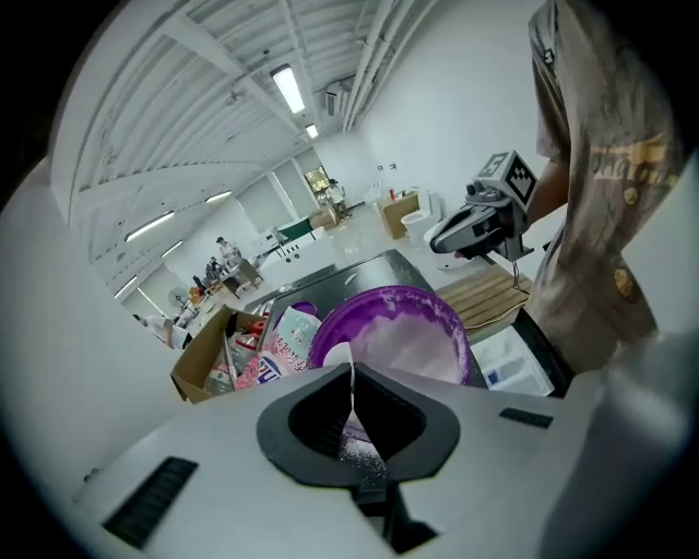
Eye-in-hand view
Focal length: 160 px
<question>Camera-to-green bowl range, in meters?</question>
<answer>The camera can't see the green bowl from here.</answer>
<question>Would you say the spot at pixel [334, 174] lies more than 5.7 m from where the camera is? Yes or no?</question>
<answer>no</answer>
<question>Can you see a bowl? Yes or no?</question>
<answer>yes</answer>
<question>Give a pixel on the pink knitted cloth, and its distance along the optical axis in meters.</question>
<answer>I can't spot any pink knitted cloth.</answer>
<question>I want to know how far the spot at pixel [276, 265] is from the camera. I need it in meters.</question>
<answer>That's 3.14 m.</answer>
